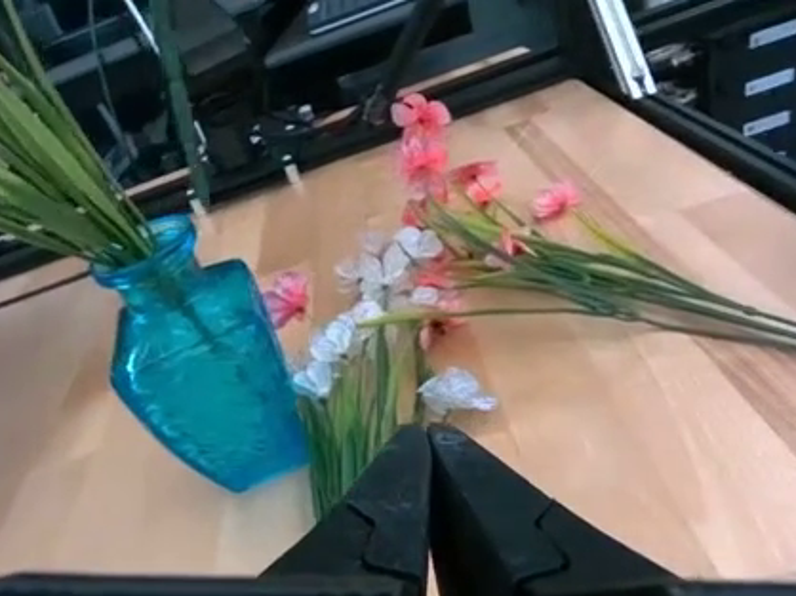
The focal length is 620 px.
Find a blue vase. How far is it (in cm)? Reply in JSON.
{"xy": [200, 379], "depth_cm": 25.9}
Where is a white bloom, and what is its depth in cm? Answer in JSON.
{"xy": [450, 393], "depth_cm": 29.5}
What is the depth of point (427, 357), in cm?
33.8
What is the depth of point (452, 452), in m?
0.092
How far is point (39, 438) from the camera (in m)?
0.407
